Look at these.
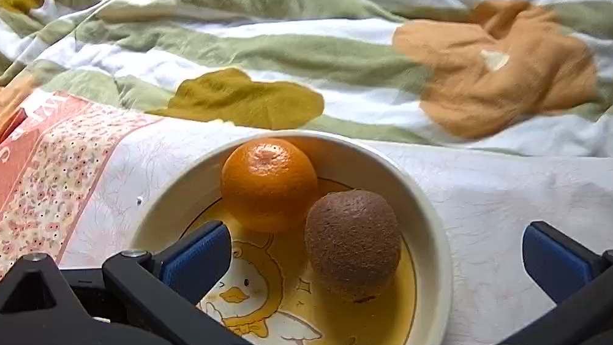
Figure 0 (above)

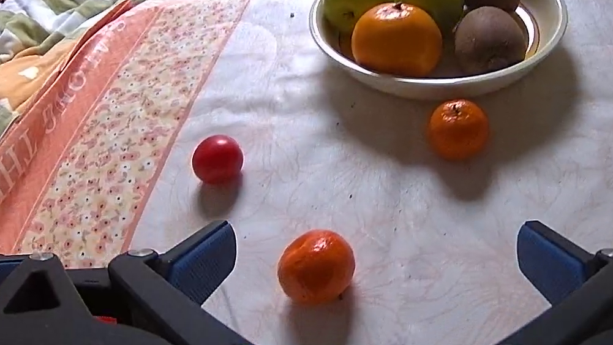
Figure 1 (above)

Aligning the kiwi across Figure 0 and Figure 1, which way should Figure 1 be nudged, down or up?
down

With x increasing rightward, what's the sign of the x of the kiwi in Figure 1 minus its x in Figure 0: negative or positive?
positive

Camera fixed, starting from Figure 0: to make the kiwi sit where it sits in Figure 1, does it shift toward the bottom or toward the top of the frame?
toward the top

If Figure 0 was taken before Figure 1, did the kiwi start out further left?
yes

